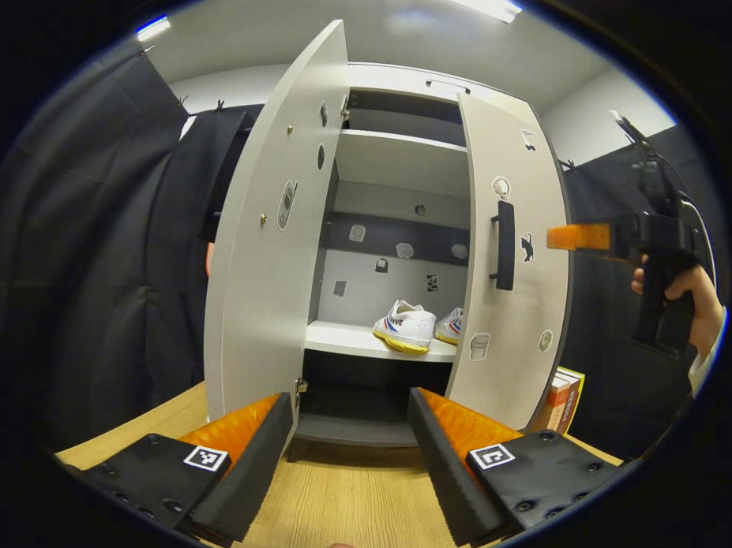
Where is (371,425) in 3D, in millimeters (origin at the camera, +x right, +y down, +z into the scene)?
(19, 389, 478)

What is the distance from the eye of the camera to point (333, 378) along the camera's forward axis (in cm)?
66.4

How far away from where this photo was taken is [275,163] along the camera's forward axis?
0.595 ft

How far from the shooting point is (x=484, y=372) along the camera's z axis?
0.363 metres

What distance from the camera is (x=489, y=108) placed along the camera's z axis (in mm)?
405

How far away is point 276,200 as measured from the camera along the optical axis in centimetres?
20.3

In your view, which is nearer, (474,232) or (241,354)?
(241,354)

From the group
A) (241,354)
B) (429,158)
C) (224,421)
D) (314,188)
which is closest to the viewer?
(224,421)

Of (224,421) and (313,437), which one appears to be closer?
(224,421)

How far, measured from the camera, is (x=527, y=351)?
373 mm

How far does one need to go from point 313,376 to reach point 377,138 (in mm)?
722

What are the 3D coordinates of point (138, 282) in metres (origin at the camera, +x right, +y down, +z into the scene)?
(-0.763, 0.026, 0.595)

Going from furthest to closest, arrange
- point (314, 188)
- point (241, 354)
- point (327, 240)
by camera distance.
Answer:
point (327, 240) → point (314, 188) → point (241, 354)

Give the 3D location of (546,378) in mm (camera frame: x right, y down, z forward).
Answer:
(374, 234, 375)

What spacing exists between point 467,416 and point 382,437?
1.512 ft

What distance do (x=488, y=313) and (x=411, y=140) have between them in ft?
1.400

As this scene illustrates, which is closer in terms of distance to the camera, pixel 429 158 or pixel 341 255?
pixel 429 158

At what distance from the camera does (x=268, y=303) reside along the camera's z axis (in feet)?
0.712

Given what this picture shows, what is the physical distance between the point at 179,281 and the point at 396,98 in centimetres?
99.2

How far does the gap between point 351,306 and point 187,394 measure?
62.2 centimetres

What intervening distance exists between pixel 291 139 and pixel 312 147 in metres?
0.084

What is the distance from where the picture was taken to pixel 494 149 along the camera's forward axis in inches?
15.46

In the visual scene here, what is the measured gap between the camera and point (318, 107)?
263mm
